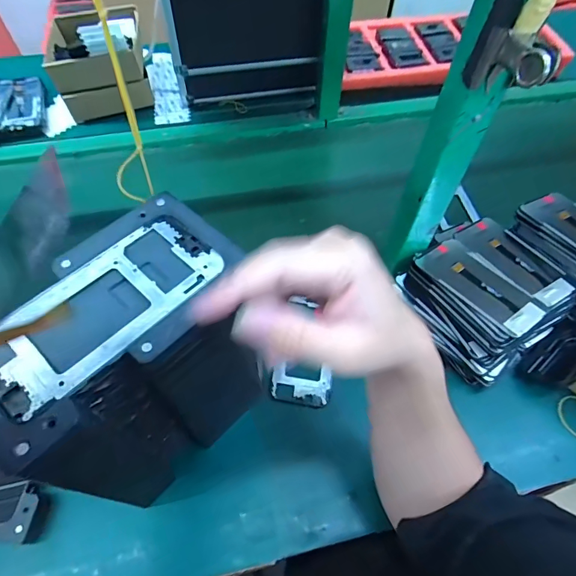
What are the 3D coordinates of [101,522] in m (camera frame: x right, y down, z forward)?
(-0.196, 0.247, 0.402)

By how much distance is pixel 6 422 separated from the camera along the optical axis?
0.22 metres

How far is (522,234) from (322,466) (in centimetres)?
42.6

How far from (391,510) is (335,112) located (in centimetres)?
72.0

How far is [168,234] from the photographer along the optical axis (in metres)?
0.29

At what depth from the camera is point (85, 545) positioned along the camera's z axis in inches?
15.48

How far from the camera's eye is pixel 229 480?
479 mm

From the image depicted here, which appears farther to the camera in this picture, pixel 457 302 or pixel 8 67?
pixel 8 67

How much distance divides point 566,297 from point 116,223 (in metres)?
0.53

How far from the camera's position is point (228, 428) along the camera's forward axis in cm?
49.1

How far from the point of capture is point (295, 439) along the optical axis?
0.51 metres

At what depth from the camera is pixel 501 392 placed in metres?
0.48

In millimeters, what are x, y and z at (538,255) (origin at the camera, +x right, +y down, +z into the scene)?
(348, -44, 547)

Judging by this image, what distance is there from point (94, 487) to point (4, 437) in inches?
4.59

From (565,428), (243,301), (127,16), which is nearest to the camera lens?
(243,301)

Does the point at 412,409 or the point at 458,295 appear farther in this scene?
the point at 458,295

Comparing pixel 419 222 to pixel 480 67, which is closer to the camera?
pixel 480 67

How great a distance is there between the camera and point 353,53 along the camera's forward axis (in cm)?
85.4

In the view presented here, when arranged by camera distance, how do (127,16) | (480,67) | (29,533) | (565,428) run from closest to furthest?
(480,67) < (29,533) < (565,428) < (127,16)

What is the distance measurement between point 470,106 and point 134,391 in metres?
0.38

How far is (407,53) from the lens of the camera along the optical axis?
82.3 cm

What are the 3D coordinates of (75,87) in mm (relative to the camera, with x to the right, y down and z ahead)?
(-408, -383, 753)

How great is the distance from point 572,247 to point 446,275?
16.7 cm
